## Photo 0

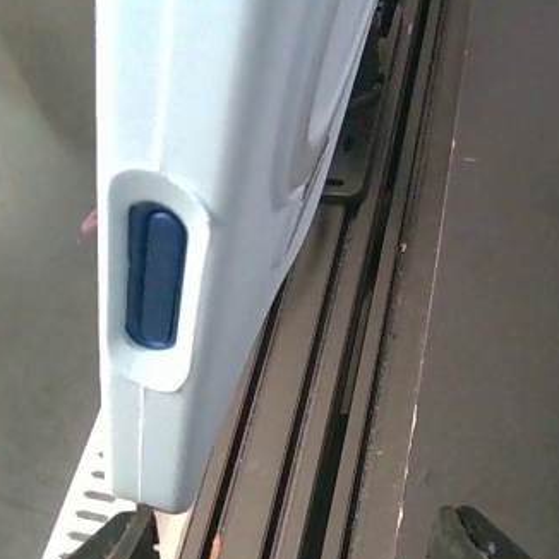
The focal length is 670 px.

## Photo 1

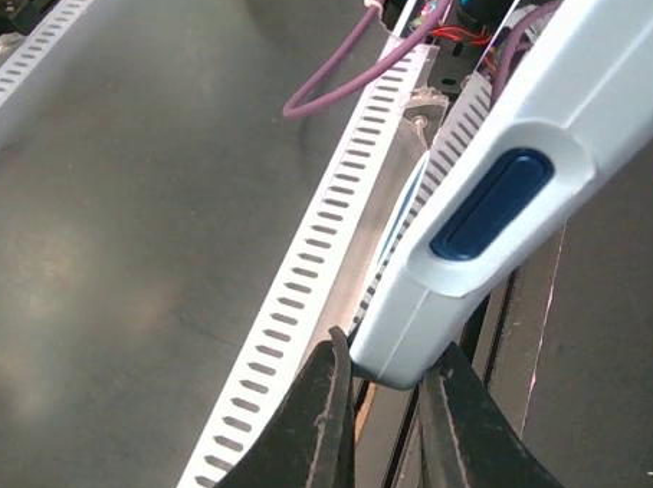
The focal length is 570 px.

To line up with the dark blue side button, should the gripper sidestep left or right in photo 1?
right

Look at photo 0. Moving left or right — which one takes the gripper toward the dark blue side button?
left

